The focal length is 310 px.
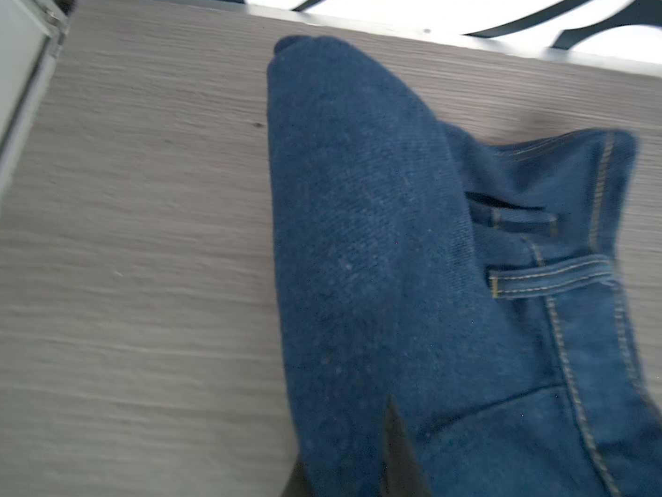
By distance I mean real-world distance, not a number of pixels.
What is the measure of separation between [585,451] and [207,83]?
0.310 metres

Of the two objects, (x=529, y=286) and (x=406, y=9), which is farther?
(x=406, y=9)

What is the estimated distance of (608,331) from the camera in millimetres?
177

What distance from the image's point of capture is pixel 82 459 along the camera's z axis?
0.174 metres

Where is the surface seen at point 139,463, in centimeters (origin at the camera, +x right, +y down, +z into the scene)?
(-9.6, 10.1, 17.3)

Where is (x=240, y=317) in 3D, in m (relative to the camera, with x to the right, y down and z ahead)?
(-0.051, 0.036, 0.187)

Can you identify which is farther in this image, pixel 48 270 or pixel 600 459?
pixel 48 270

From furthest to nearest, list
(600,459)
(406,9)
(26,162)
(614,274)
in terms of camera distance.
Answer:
1. (406,9)
2. (26,162)
3. (614,274)
4. (600,459)

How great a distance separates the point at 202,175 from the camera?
0.678 ft

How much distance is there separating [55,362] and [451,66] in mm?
306

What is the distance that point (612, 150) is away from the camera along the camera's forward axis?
197 millimetres

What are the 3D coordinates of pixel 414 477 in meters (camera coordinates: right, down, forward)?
(0.017, 0.042, 0.063)

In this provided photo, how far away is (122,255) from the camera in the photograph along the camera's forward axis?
0.642 ft

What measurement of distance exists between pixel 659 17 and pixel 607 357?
254mm

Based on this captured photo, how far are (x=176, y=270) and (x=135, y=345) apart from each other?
42 mm

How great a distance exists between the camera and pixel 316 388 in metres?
0.092

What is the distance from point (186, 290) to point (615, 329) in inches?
9.98

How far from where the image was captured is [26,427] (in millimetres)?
177

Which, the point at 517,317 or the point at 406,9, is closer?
the point at 517,317

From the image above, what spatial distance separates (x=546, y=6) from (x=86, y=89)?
345 millimetres

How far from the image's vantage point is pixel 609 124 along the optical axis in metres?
0.216

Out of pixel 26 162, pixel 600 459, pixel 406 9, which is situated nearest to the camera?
pixel 600 459

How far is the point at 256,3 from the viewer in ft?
0.828
